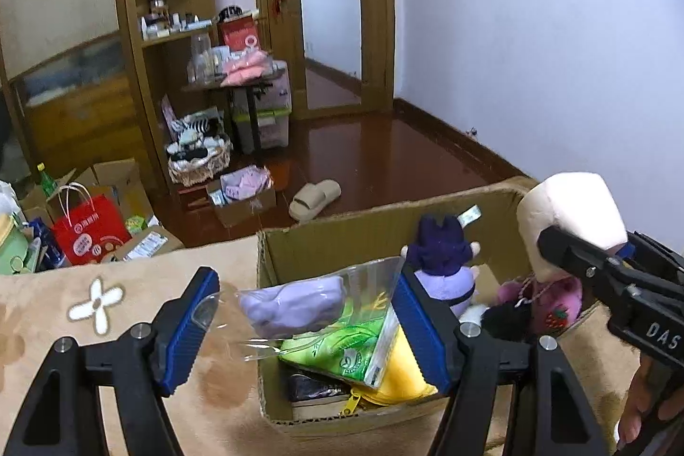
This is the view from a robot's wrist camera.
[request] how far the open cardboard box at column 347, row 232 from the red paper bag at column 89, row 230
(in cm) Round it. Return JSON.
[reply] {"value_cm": 84}
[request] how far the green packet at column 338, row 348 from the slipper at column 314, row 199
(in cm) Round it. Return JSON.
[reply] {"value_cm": 90}
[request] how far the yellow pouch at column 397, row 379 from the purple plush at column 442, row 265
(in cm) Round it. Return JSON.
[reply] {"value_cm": 10}
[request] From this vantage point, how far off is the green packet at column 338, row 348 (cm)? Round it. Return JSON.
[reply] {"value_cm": 16}
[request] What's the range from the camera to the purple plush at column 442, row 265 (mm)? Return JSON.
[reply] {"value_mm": 213}
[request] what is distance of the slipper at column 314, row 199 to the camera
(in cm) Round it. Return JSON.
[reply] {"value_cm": 106}
